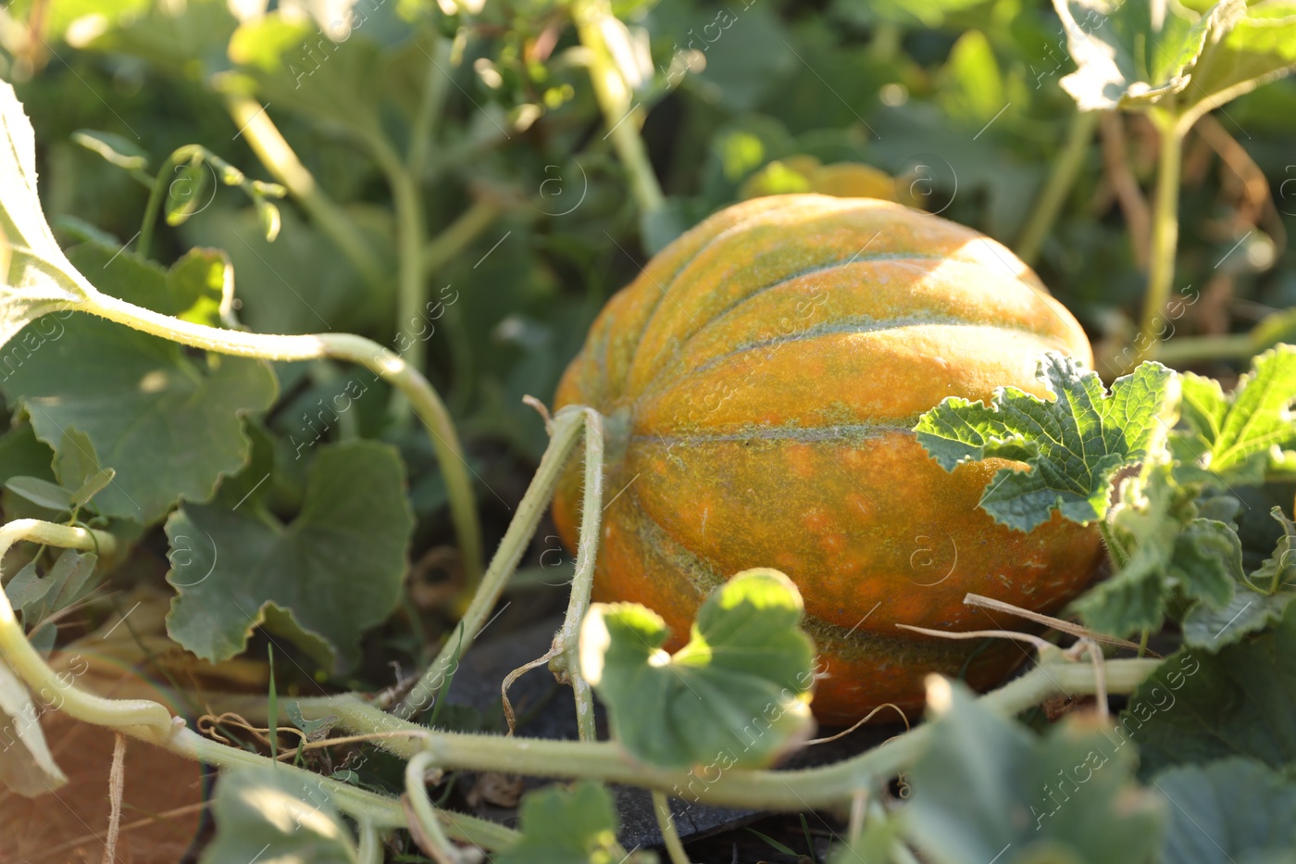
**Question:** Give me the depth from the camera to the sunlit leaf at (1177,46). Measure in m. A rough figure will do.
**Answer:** 0.61m

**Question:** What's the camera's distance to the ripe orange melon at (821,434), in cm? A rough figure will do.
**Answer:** 57cm

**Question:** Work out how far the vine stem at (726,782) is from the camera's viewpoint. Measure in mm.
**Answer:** 501mm

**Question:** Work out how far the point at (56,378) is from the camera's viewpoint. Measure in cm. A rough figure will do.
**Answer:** 63cm

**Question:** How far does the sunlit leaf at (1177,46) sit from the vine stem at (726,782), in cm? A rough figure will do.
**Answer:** 30cm

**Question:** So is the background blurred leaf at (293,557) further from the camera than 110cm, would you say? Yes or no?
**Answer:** no

